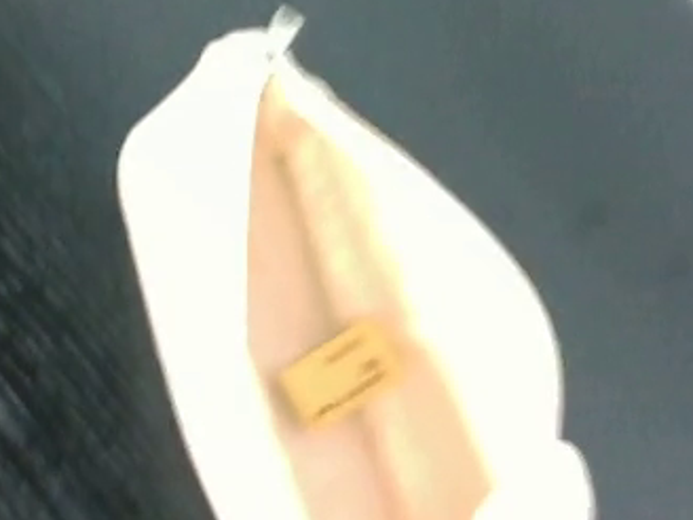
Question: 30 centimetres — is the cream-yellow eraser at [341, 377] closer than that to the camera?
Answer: no

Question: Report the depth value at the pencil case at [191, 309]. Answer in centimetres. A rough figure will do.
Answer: Looks like 35 centimetres.

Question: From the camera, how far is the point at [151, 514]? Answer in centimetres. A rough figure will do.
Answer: 40 centimetres or so.

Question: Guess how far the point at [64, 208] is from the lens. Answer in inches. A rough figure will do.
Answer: It's about 16 inches away.

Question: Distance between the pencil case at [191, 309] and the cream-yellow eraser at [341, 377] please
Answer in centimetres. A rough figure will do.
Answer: It comes to 7 centimetres.

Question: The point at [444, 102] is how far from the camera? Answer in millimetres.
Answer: I'd say 434 millimetres.

